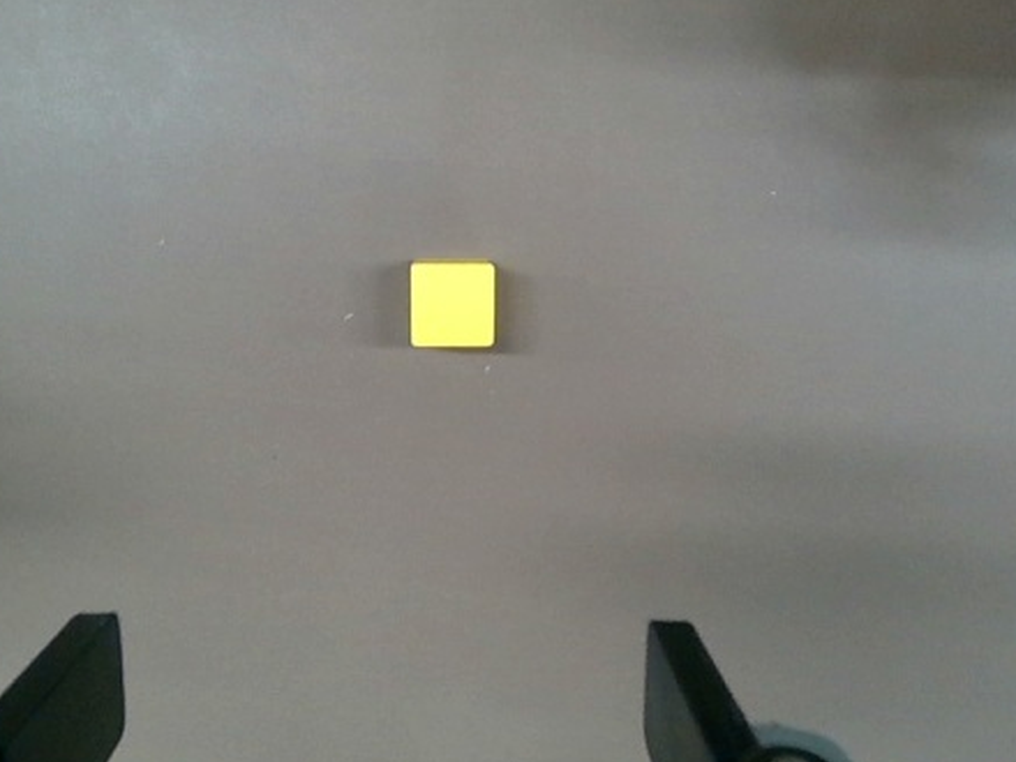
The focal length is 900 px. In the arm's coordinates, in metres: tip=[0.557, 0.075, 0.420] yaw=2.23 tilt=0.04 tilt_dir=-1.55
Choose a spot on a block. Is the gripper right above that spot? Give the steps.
Block: pixel (453, 303)
Spot straight below the gripper: (450, 349)
Offset right in the image: about 0.004 m
Offset up in the image: about 0.034 m
Image right, in the arm's axes = (cos(yaw), sin(yaw)) = (cos(2.23), sin(2.23)) = (-0.612, 0.790)
Image up, in the arm's axes = (-sin(yaw), cos(yaw)) = (-0.790, -0.612)
Move = offset right * image right + offset up * image up = 0.004 * (-0.612, 0.790) + 0.034 * (-0.790, -0.612) = (-0.029, -0.018) m
New position = tip + move = (0.557, 0.075) + (-0.029, -0.018) = (0.528, 0.057) m
Length of the move = sqrt((-0.029)^2 + (-0.018)^2) = 0.034 m
Lined up (within 0.02 m)? 0.034 >= 0.02, so no
